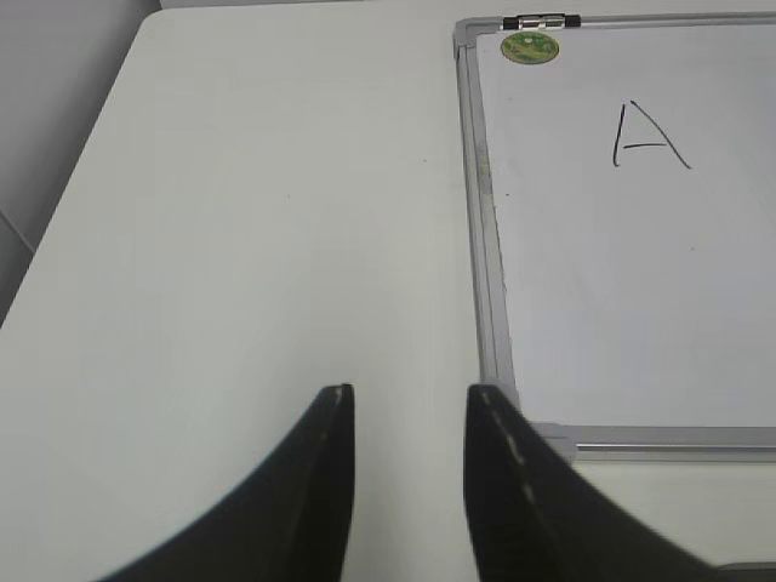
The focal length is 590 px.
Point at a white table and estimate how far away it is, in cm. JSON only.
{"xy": [267, 217], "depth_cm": 47.6}
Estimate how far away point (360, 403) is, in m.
0.374
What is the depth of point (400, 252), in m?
0.448
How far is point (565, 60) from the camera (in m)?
0.589
